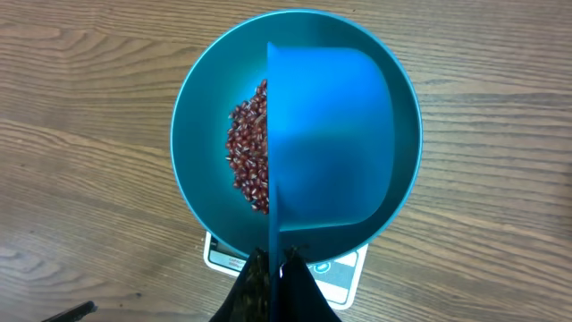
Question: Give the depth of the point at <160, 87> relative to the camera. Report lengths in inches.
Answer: Its depth is about 12.7 in.

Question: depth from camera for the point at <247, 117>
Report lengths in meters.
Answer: Approximately 0.249 m.

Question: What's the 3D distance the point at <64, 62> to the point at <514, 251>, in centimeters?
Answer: The distance is about 51.8 cm.

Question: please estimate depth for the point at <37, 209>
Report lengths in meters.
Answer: That's 0.358 m.

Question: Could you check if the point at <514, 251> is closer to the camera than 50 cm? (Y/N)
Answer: Y.

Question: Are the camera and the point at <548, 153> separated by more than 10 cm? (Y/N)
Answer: Y.

